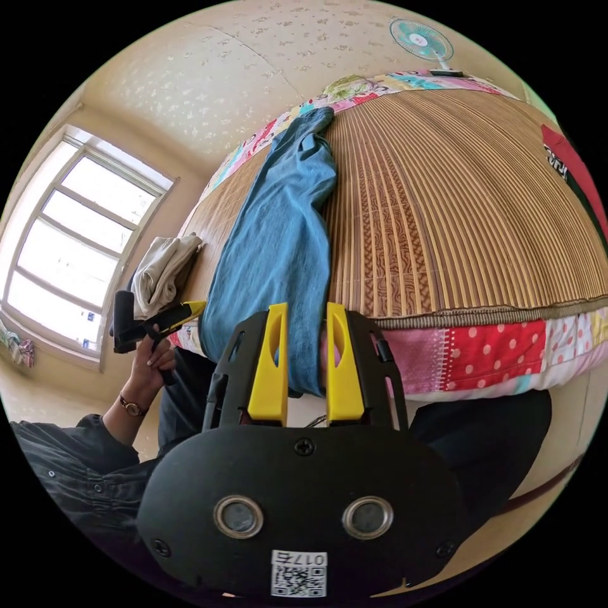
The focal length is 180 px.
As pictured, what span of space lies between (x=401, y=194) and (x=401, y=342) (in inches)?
7.09

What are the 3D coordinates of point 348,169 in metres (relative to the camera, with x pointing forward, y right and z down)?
(0.248, 0.078, -0.244)

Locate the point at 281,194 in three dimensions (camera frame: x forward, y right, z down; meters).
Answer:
(0.319, -0.046, -0.234)

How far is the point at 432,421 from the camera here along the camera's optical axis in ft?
0.54

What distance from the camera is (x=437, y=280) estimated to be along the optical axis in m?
0.13

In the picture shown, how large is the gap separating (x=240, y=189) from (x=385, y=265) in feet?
1.94

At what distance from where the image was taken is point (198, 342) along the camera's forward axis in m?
0.34

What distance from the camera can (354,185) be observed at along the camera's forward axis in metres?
0.23

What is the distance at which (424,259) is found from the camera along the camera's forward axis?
14.2cm

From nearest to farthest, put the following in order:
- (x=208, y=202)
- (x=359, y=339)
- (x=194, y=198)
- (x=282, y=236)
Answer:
(x=359, y=339)
(x=282, y=236)
(x=208, y=202)
(x=194, y=198)

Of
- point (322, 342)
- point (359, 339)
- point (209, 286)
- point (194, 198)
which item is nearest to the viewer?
point (359, 339)

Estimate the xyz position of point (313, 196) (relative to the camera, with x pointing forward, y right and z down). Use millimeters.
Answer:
(232, 14, -167)

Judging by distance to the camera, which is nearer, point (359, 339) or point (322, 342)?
point (359, 339)

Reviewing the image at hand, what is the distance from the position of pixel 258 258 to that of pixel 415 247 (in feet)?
0.75

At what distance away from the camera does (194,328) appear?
0.35 m

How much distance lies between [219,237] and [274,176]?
22.1 cm

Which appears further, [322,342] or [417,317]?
[322,342]

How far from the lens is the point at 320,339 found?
177mm

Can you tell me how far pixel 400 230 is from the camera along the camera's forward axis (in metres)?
0.16

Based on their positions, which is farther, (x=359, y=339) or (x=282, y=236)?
(x=282, y=236)

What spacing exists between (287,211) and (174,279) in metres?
0.41

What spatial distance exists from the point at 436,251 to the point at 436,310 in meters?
0.06

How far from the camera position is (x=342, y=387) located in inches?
2.68
